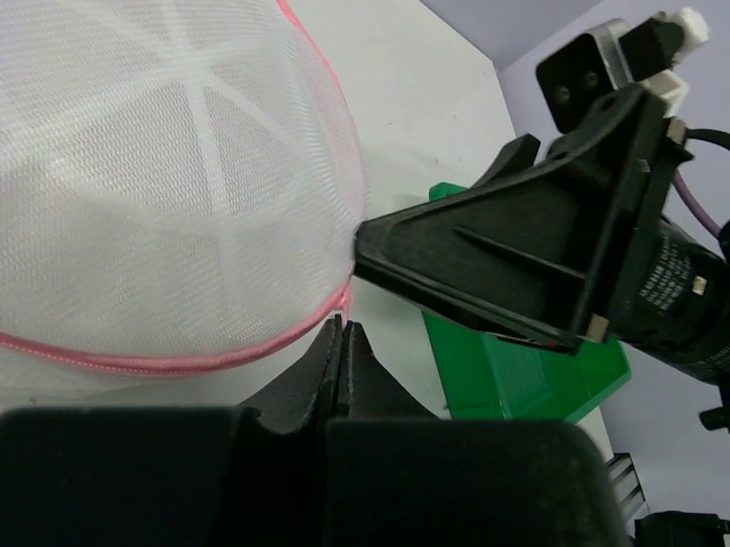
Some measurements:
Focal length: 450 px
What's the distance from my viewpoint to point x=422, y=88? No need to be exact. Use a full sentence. Point x=422, y=88 appears at a camera distance of 575 mm.
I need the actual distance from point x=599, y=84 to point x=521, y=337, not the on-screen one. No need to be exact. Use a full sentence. The distance from point x=599, y=84 to point x=521, y=337 is 133 mm.
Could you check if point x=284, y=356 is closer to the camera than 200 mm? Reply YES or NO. NO.
